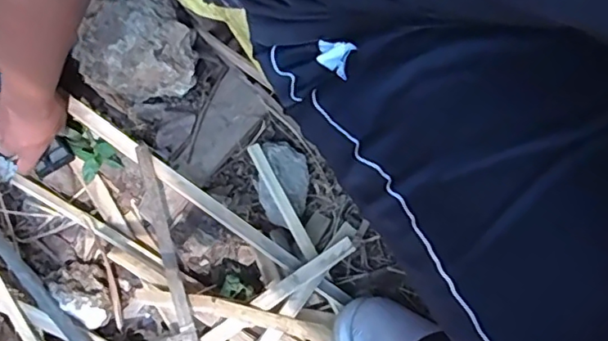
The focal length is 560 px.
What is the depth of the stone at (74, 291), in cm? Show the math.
Endpoints: (66, 264), (99, 328)
Real span: about 9.4 cm
Span in pixels = sqrt((99 - 66)^2 + (328 - 264)^2) = 72 px
Distance from the camera = focal length * real span / span in pixels = 560 * 9.4 / 72 = 73.1 cm
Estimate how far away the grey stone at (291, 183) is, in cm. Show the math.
Endpoints: (287, 142), (273, 223)
Real span: about 11.1 cm
Span in pixels = sqrt((287 - 273)^2 + (223 - 142)^2) = 82 px
Distance from the camera = focal length * real span / span in pixels = 560 * 11.1 / 82 = 75.8 cm
